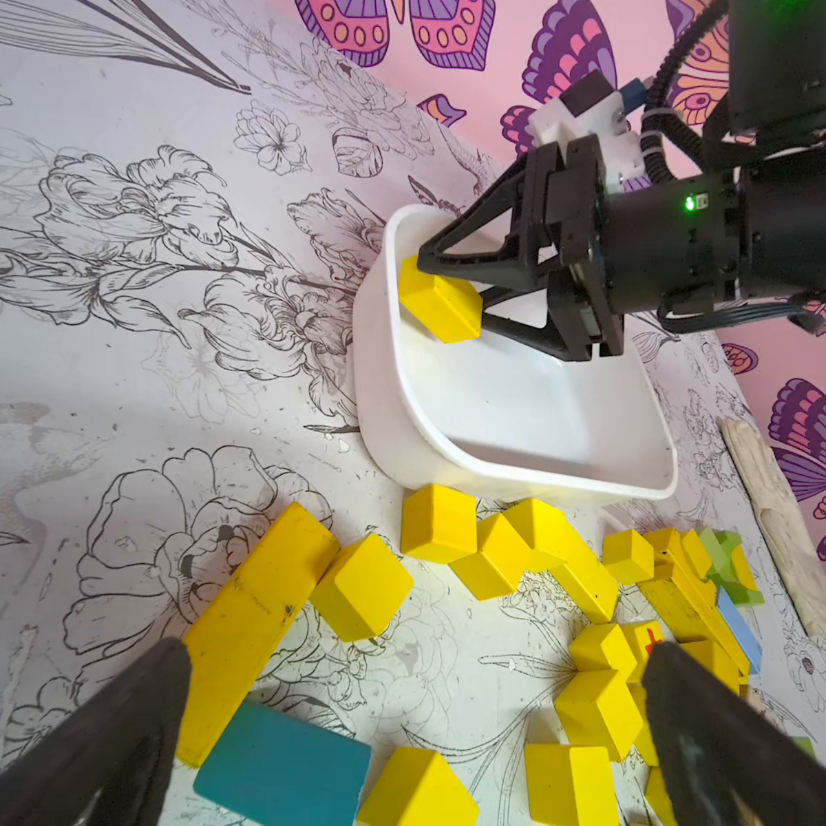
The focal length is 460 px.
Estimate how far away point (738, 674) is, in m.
0.340
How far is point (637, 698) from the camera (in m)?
0.283
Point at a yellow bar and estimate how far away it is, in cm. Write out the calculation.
Location: (253, 615)
Endpoints: (206, 610), (272, 654)
Size in pixels = √((272 - 206)² + (654 - 610)²) = 79 px
True size ≈ 3.0 cm
Depth = focal length × true size / size in pixels = 460 × 3.0 / 79 = 17.5 cm
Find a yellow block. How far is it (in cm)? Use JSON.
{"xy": [439, 303], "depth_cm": 29.8}
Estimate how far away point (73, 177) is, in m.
0.233
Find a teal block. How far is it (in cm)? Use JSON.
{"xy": [282, 765], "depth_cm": 16.0}
